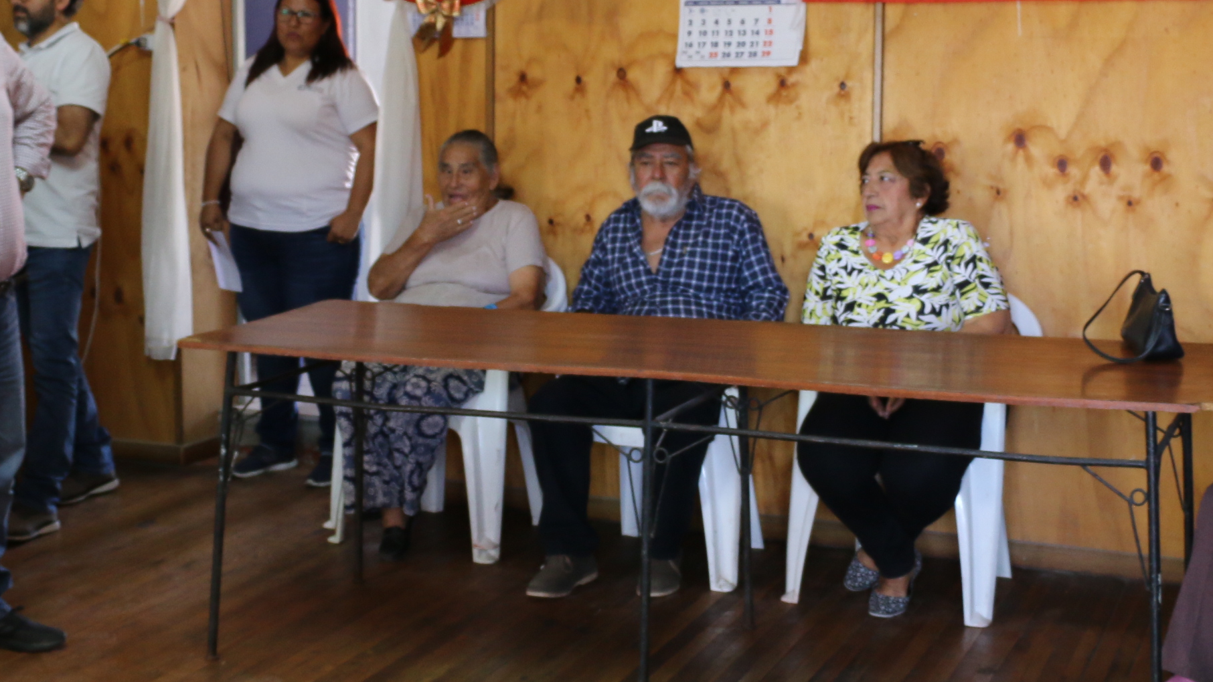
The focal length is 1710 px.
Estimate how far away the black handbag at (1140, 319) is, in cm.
357.8
